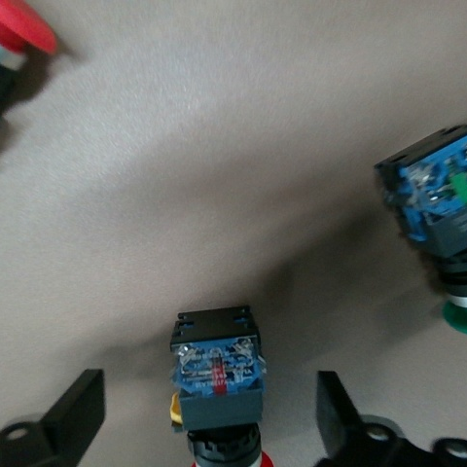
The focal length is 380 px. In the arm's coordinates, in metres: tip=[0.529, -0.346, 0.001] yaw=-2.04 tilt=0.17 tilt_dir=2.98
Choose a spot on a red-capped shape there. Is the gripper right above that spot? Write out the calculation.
Red-capped shape there: at (10, 21)
Spot straight below the gripper: (210, 380)
Offset right in the picture ≈ -0.055 m
Offset up in the picture ≈ 0.138 m
Picture right, in the arm's axes = (cos(yaw), sin(yaw)) = (cos(-2.04), sin(-2.04)) = (-0.452, -0.892)
Picture up, in the arm's axes = (-sin(yaw), cos(yaw)) = (0.892, -0.452)
Move = offset right × picture right + offset up × picture up = -0.055 × (-0.452, -0.892) + 0.138 × (0.892, -0.452) = (0.148, -0.013) m
Goal = tip + move = (0.529, -0.346) + (0.148, -0.013) = (0.677, -0.359) m
Distance to move = √(0.148² + (-0.013)²) = 0.149 m
Lined up (within 0.02 m)? 0.149 ≥ 0.02, so no
